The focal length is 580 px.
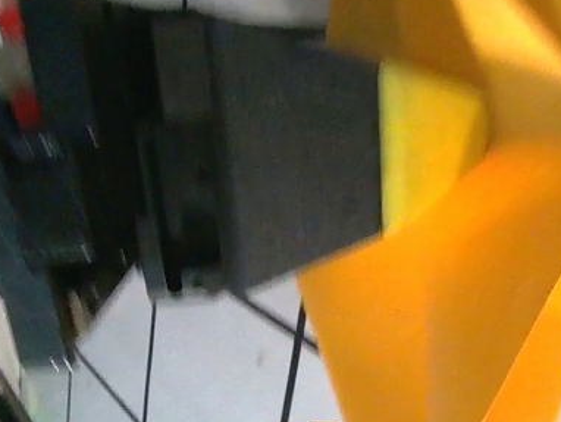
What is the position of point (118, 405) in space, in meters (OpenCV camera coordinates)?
(-0.090, 0.107, 0.317)

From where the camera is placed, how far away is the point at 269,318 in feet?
0.691

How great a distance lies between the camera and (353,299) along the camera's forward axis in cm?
17.4

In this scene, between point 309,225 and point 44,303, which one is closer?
point 44,303

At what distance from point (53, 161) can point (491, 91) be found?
0.326 feet

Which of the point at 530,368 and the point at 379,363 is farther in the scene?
the point at 379,363

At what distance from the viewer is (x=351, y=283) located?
174 mm

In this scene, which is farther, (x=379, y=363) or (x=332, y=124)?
(x=379, y=363)

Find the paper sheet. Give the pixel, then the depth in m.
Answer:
[457, 310], 0.146 m

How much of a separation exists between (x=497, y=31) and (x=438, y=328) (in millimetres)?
75

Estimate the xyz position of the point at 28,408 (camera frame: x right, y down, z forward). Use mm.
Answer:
(-196, 153, 445)

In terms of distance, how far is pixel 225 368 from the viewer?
0.234 meters

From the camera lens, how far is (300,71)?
0.372 feet

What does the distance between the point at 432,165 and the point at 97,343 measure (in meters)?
0.266

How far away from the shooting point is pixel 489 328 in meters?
0.138

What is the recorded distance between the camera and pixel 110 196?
11.0cm

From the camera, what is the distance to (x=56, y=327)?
0.102m

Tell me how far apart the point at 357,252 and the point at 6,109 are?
0.341 ft
